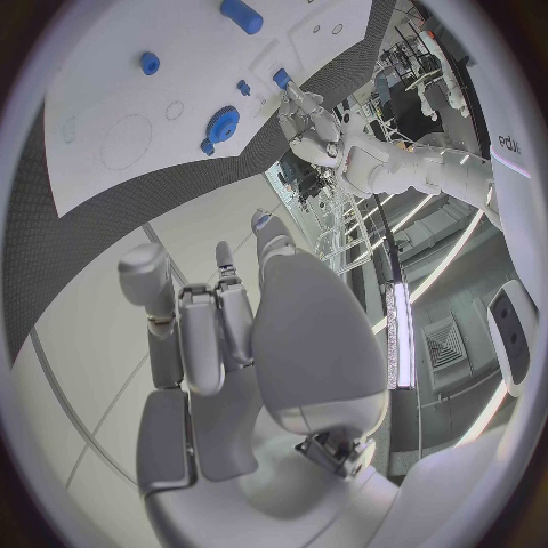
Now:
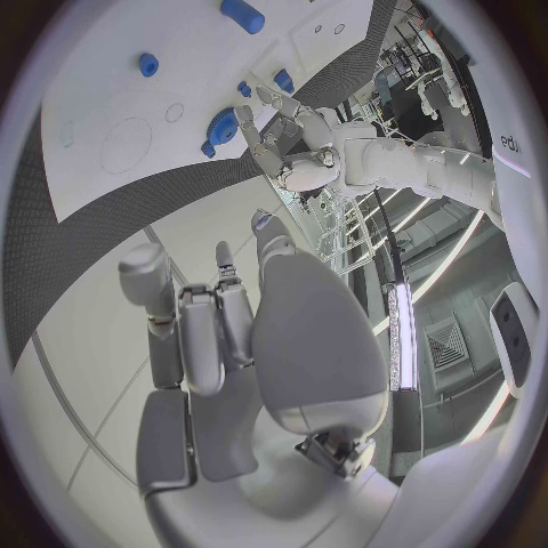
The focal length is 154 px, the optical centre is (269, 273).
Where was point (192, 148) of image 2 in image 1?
[191, 146]
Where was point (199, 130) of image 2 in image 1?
[198, 128]
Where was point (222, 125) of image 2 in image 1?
[221, 122]
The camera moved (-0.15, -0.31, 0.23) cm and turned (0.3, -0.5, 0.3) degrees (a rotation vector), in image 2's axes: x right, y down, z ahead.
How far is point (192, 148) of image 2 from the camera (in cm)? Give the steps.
Same point in image 1: (191, 146)
Lens distortion: too large to triangulate
Estimated depth ≈ 21.3 cm
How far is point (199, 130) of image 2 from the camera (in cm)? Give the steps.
Same point in image 1: (198, 128)
Lens distortion: too large to triangulate
Estimated depth ≈ 18.8 cm
